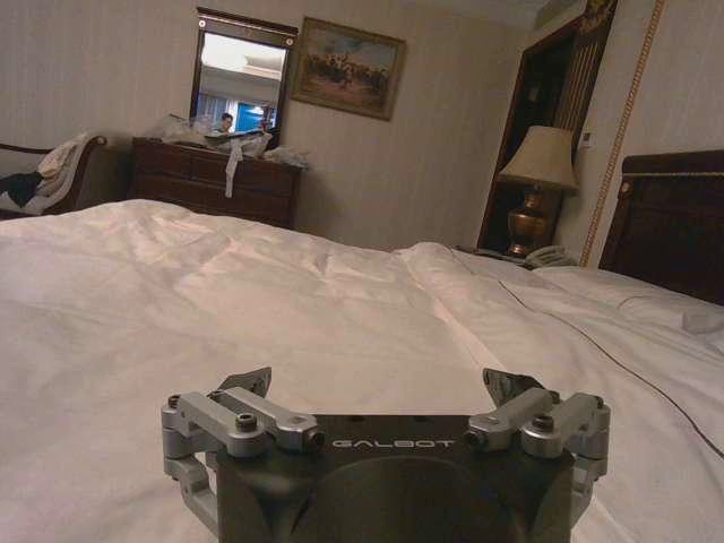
Prompt: If I'm looking through this camera, how far away is point 651,216? I need it in m. Just the number.
Response: 1.82

Prompt: Judge whether point 153,53 lies more than 2.6 m away from the camera. Write 1 for yes and 0 for no.
Response: 1

Prompt: Please give distance of point 153,53 from point 651,216. I need it in m. Just the number.
Response: 3.48

Prompt: From where this photo was taken, how far away is point 293,104? I need it in m. Just the number.
Response: 3.51

